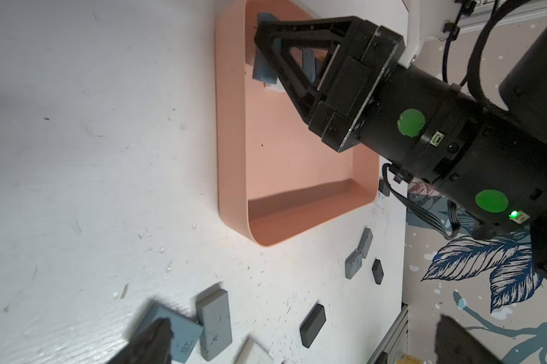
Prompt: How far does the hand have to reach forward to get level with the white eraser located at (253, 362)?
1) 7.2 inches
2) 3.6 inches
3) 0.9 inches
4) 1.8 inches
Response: 2

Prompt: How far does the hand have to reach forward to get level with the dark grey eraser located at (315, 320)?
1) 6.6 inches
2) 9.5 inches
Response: 1

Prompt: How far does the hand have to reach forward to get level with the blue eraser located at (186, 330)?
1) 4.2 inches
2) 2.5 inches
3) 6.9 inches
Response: 2

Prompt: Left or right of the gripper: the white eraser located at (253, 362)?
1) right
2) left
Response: 2

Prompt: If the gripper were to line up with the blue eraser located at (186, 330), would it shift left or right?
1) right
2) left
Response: 2

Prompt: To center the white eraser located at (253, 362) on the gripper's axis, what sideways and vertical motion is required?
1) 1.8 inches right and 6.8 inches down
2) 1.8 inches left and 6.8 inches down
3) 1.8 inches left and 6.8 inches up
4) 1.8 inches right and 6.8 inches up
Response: 2

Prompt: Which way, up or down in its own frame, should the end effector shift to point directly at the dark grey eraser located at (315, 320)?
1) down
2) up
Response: 1

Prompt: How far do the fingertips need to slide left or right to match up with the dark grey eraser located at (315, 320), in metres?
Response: 0.018 metres right

